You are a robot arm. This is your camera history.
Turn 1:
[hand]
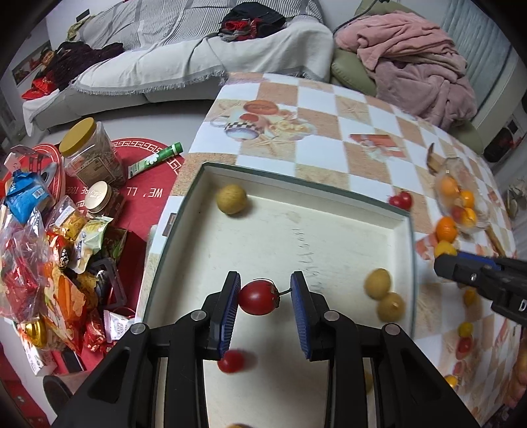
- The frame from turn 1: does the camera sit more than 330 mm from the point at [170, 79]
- Yep
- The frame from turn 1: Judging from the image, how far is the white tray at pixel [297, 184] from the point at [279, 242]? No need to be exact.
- My estimate is 53 mm.
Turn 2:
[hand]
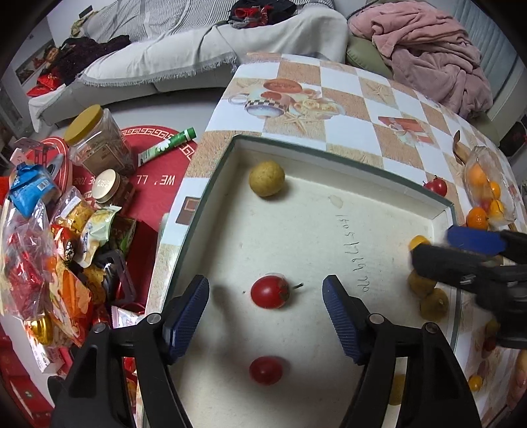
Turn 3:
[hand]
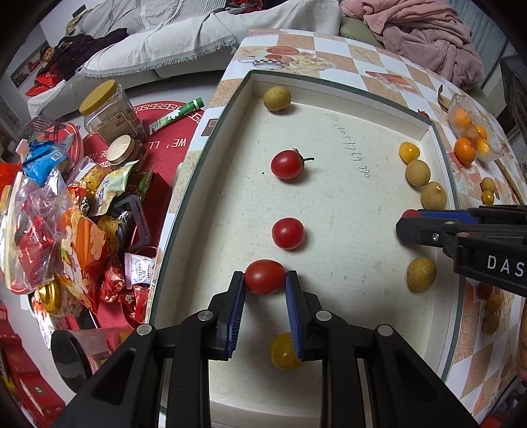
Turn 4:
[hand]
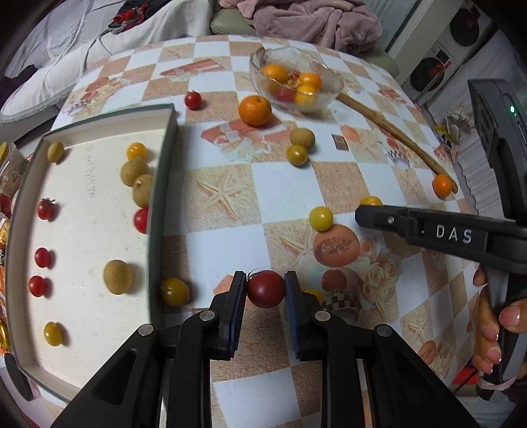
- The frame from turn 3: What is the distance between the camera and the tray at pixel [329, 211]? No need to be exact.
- About 144 mm from the camera.
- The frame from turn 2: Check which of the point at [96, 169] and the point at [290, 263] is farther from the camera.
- The point at [96, 169] is more distant.
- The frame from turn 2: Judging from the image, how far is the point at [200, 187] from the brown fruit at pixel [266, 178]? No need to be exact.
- Approximately 64 mm.
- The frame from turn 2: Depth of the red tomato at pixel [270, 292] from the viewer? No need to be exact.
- Its depth is about 112 mm.
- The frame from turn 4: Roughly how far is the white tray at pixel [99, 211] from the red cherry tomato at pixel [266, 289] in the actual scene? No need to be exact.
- It comes to 168 mm.
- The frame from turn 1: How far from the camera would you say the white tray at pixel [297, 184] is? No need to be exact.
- Approximately 173 mm.
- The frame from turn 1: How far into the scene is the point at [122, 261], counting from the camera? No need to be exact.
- The camera is 276 mm from the point at [122, 261].
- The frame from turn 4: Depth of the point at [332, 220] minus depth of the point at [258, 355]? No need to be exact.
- About 35 mm further away.
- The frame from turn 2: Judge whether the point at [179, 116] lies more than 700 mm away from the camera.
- Yep
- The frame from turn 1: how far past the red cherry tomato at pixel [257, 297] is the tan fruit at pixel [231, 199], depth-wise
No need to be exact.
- Something like 64 mm.
